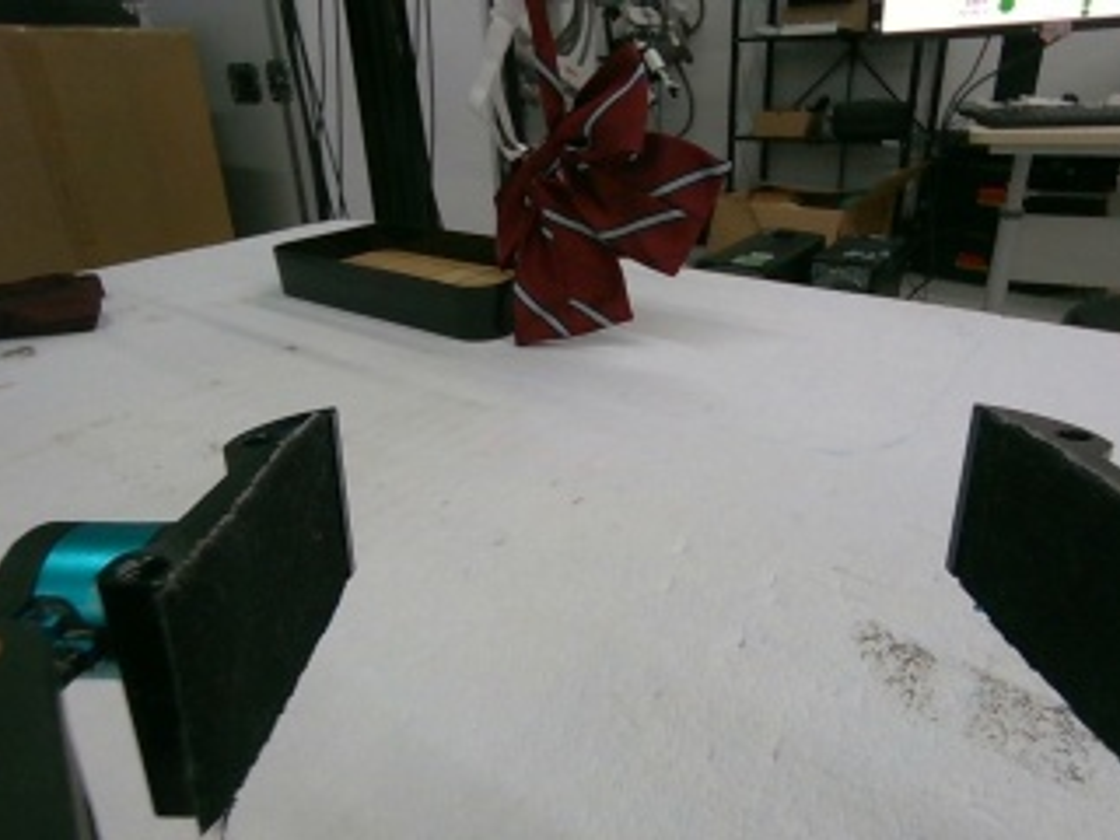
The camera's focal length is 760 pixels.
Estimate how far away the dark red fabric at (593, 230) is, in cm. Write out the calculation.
True size ≈ 12.9 cm
Opposite edges: (552, 338), (649, 87)
Size in pixels = √((649 - 552)² + (338 - 87)²) = 269 px
Distance from the camera = focal length × true size / size in pixels = 760 × 12.9 / 269 = 36.4 cm
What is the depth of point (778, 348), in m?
0.382
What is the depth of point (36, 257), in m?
1.708
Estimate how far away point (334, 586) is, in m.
0.099
